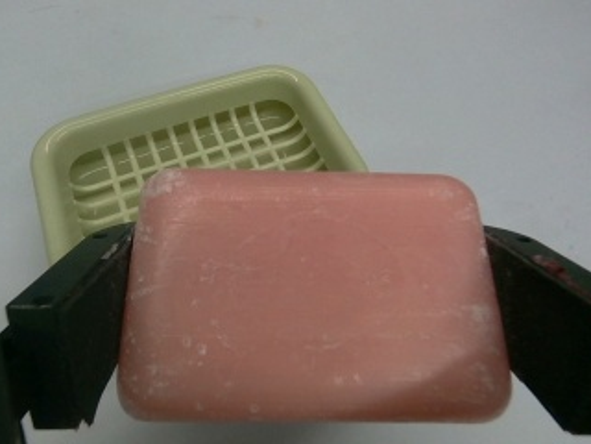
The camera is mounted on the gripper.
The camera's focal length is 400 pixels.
At which pixel can you see the pale green soap dish, and how far away, in cm?
Answer:
(x=152, y=139), 17.4cm
For this image, determine the depth of pixel (x=220, y=352). (Unit: cm)
Answer:
about 6.9cm
What depth does the camera see pixel (x=529, y=141) at? (Unit: cm)
Answer:
about 22.2cm
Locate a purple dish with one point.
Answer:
I can't answer that: there isn't a purple dish in the photo.
